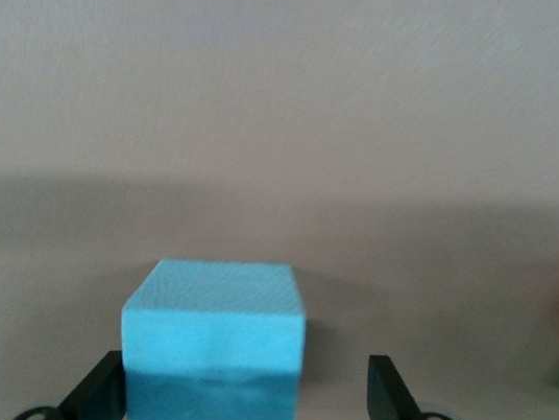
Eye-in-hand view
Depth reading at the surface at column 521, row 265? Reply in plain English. 18.5 cm or so.
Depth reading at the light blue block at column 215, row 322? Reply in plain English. 12.3 cm or so.
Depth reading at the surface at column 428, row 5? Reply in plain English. 15.8 cm or so.
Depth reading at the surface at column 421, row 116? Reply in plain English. 16.8 cm or so.
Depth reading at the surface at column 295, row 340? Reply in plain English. 12.5 cm or so.
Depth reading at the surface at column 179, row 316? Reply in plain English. 12.3 cm or so.
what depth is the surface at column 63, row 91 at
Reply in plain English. I'd estimate 16.1 cm.
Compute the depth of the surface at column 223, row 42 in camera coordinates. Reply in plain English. It's 15.9 cm away.
